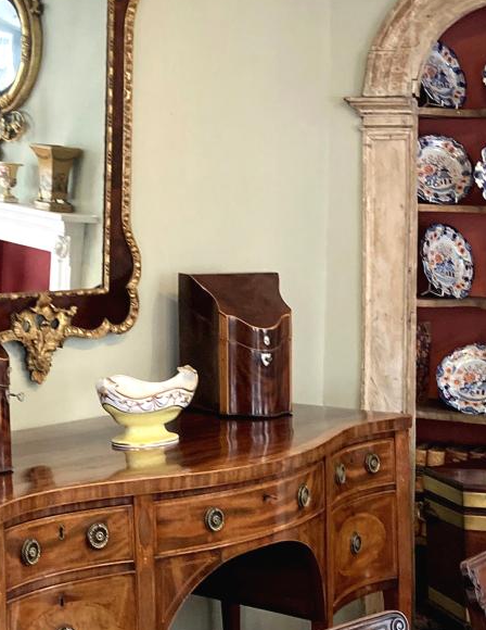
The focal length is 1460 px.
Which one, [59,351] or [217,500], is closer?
[217,500]

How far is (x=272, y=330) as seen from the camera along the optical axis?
3940 mm

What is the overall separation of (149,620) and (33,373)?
0.89 meters

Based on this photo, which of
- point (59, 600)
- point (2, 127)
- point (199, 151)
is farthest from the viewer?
point (199, 151)

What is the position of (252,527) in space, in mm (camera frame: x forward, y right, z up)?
(3354, 21, -491)

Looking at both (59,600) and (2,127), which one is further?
(2,127)

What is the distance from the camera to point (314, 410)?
4.14 metres

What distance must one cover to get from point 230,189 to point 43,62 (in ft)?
2.97

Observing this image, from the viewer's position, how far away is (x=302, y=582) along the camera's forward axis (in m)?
3.83

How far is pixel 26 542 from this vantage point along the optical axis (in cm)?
285

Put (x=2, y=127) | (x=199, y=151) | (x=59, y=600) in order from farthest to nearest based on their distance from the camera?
1. (x=199, y=151)
2. (x=2, y=127)
3. (x=59, y=600)

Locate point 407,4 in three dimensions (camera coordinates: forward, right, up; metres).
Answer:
(4.70, 0.52, 0.98)

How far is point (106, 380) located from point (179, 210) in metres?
0.94

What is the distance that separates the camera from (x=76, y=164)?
3.82 m

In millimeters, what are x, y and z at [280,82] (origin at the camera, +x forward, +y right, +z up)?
(4621, 117, 725)

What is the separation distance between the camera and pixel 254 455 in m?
3.40

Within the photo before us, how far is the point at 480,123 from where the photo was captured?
16.0ft

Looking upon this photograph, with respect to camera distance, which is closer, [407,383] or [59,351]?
[59,351]

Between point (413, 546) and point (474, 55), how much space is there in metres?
1.61

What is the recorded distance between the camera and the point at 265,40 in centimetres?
455

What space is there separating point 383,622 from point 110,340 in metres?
2.06

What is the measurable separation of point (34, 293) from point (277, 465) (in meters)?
0.82

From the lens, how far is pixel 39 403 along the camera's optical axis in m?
3.83
